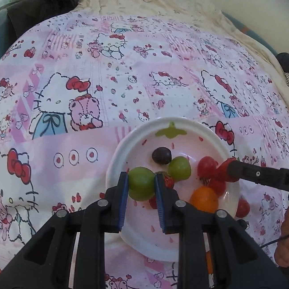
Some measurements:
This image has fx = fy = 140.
Question: Which sits closer to the camera, the red tomato at pixel (242, 207) or the green grape at pixel (141, 187), in this frame?
Answer: the green grape

Question: How far is it from the red tomato at pixel (242, 207) over to the white strawberry-print plate at pixel (117, 156)?
Answer: 20.9 centimetres

Question: From this vantage point, how far off is the white strawberry-print plate at pixel (117, 156)?
Answer: 15.5 centimetres

Question: Give me the width of the dark grape at pixel (161, 156), please.
Answer: 2.7 centimetres

